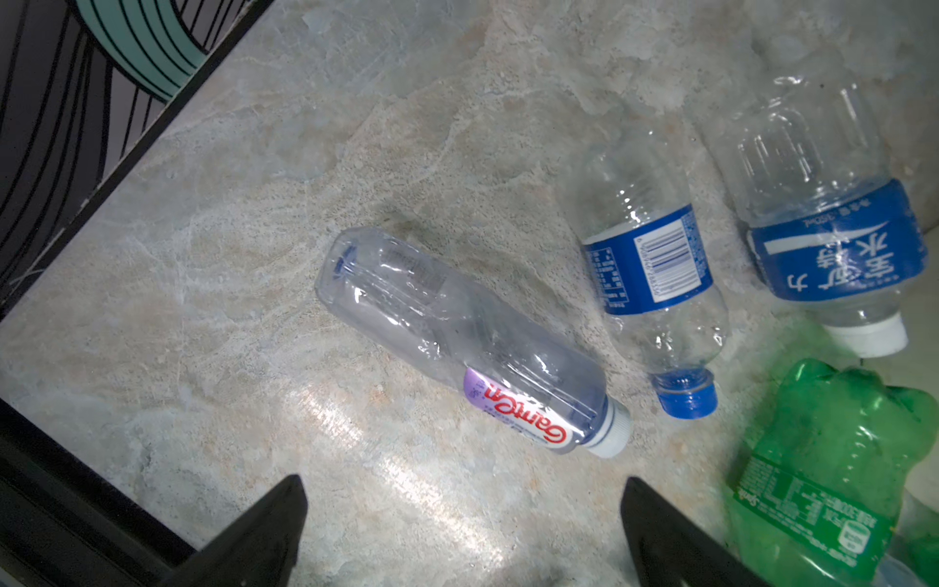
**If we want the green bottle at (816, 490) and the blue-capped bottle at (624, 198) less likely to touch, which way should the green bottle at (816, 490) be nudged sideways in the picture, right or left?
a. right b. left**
a

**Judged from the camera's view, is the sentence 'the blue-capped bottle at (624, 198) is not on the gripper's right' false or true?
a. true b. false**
b

